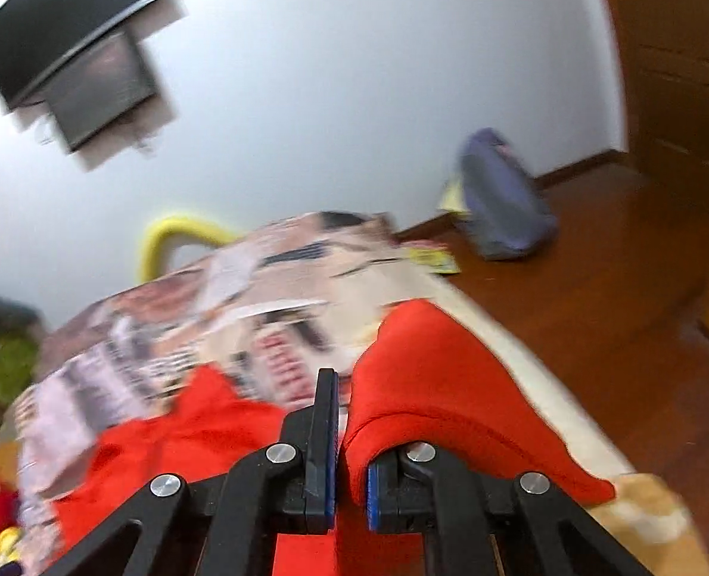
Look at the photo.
What depth does the camera see point (78, 354) at (cm)? A rough figure will do. Number only.
=> 54
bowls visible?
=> No
Where in the image do you see the purple bag, and how far from the camera (in cm)?
=> (501, 206), 119 cm
